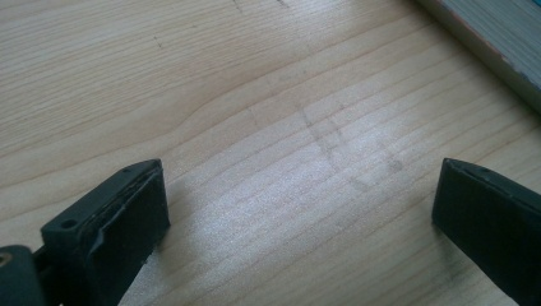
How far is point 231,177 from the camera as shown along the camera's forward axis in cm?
10.4

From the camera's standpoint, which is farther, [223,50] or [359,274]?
[223,50]

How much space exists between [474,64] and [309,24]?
3.01 inches

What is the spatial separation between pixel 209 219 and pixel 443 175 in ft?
0.253

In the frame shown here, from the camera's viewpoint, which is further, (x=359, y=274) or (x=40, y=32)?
(x=40, y=32)

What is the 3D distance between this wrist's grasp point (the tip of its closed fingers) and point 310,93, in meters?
0.034

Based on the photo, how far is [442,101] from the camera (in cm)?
11.6

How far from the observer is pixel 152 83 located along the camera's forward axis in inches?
4.75

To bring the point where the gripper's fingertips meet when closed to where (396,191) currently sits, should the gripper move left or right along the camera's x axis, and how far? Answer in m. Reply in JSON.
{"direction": "right", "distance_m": 0.037}

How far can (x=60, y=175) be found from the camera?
0.344 feet

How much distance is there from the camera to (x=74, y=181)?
104 millimetres

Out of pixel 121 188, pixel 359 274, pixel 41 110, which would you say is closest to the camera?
pixel 121 188

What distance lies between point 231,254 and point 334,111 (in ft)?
0.225

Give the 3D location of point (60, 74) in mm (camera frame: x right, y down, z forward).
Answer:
(-94, -35, 122)

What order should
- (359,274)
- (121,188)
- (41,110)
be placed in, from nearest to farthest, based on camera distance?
(121,188)
(359,274)
(41,110)

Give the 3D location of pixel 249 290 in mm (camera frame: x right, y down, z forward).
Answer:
(-7, 45, 90)

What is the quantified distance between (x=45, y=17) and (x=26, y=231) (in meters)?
0.106

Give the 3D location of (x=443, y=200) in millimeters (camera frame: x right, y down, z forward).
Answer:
(52, 14, 83)

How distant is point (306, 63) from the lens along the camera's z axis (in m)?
0.124

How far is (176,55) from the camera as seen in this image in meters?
0.126

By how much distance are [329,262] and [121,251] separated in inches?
2.49

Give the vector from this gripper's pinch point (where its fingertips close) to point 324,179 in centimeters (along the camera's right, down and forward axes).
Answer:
(1.1, 0.2, -1.0)

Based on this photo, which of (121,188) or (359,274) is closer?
(121,188)

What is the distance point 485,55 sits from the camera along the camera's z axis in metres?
0.115

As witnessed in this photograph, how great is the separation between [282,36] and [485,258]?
113mm

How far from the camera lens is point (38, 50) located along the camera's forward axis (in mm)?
128

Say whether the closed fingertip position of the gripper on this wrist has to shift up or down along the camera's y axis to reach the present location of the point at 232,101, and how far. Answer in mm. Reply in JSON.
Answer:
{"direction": "up", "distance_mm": 29}
